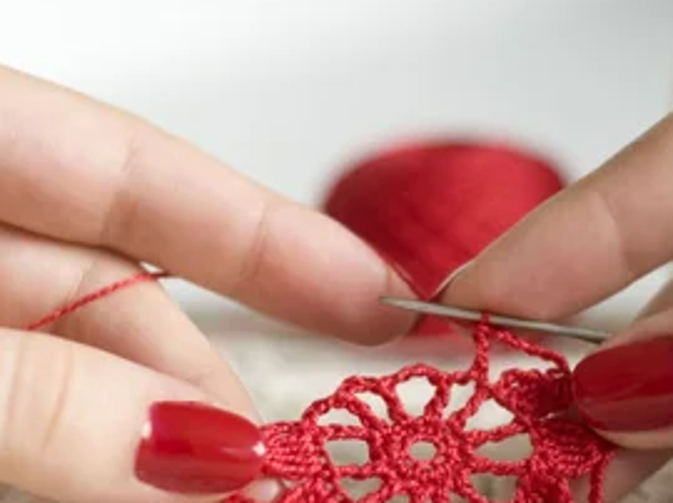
the depth at the red yarn ball (cm)? Number only.
49.0
the depth at pixel (43,247) (cm)? Number only.
38.0
the depth at pixel (489,108) (cm)? Number only.
59.7
